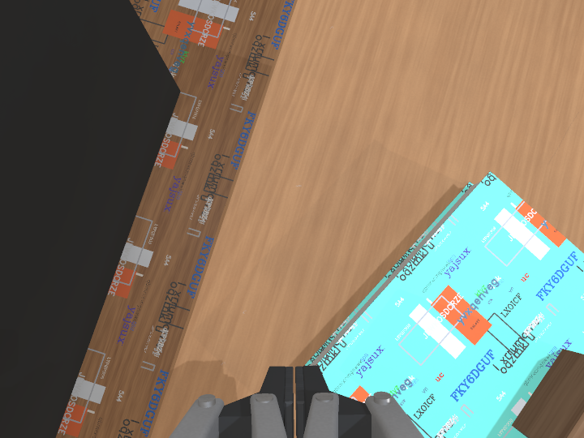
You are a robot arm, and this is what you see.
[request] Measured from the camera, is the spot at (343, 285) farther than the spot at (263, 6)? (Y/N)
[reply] N.
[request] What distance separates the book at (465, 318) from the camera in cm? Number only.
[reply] 21
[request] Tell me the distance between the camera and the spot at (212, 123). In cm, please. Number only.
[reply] 110
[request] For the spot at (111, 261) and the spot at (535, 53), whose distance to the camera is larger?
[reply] spot at (111, 261)
